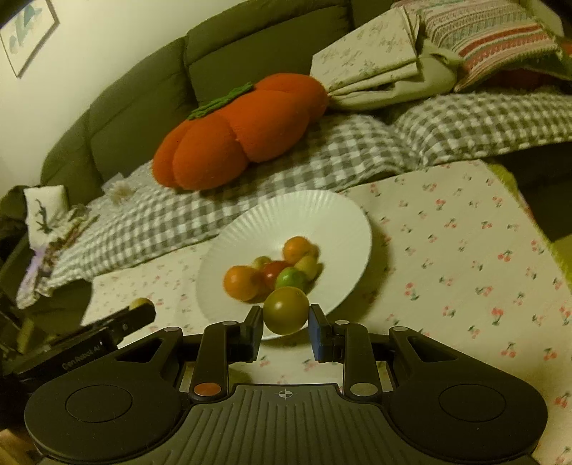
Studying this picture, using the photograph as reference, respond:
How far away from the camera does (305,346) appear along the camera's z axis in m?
0.24

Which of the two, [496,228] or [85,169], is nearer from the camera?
[496,228]

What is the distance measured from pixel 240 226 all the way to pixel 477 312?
31.1 cm

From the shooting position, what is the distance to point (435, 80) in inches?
14.47

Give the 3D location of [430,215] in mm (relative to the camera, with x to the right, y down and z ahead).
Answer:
(174, -39, 288)

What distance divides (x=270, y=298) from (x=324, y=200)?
0.717ft

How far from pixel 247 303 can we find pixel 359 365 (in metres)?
0.23

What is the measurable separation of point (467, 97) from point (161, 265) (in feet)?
2.14

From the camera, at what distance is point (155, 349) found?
7.8cm

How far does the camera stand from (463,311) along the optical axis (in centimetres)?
20.1

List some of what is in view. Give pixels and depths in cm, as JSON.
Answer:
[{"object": "green-brown fruit", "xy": [286, 310], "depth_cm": 13.4}]

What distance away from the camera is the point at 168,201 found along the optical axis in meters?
0.48

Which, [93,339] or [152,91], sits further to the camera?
[152,91]

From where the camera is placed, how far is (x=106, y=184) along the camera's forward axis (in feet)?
1.99

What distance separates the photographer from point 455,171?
0.30 m

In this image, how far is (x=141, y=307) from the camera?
0.617ft

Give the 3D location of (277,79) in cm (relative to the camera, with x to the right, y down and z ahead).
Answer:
(-1.8, -31.1, 42.4)

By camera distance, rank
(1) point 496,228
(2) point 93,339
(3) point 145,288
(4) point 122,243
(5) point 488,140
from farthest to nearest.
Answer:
(4) point 122,243, (3) point 145,288, (5) point 488,140, (1) point 496,228, (2) point 93,339
